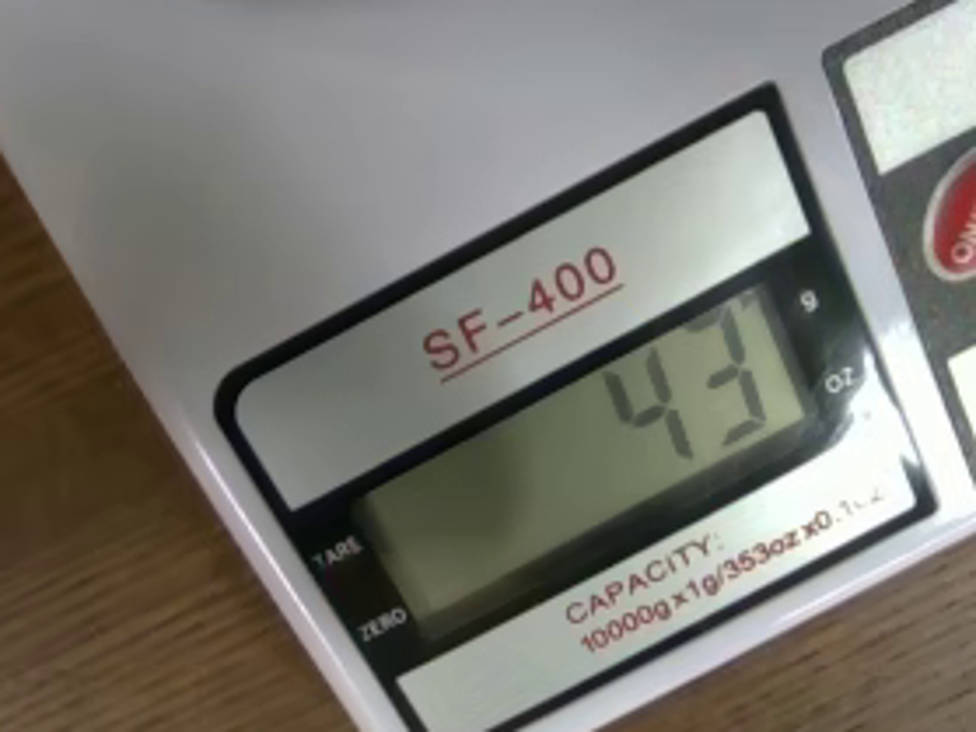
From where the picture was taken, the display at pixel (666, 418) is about 0.128 m away.
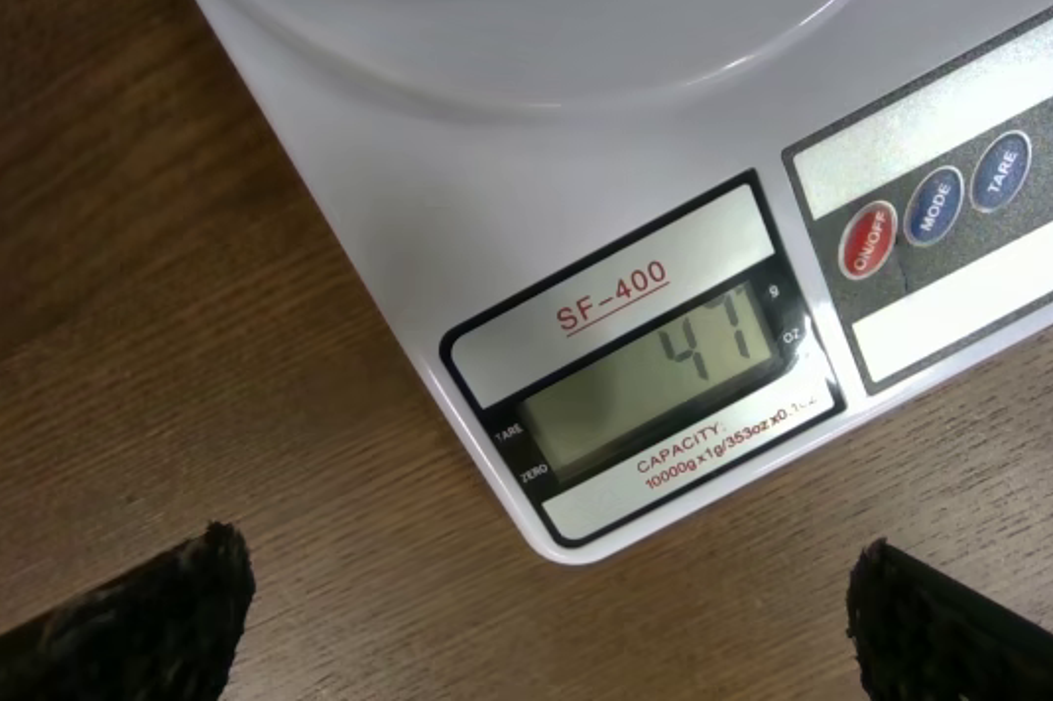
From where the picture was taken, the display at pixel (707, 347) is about 0.128 m away.
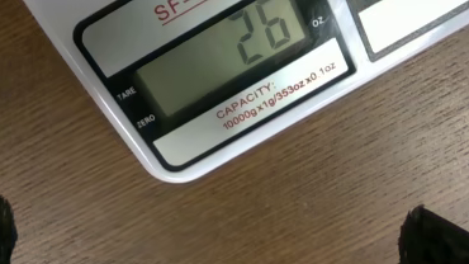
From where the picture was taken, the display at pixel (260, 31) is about 0.121 m away.
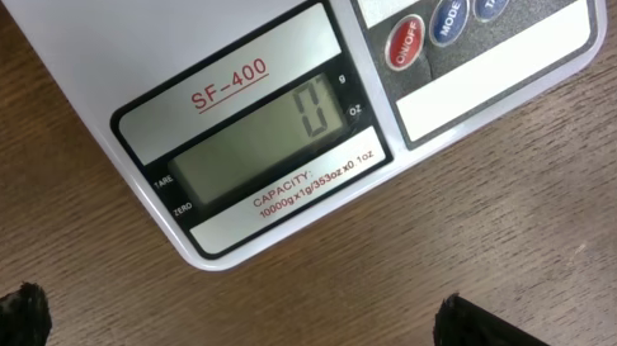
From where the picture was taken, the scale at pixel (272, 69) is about 0.115 m away.
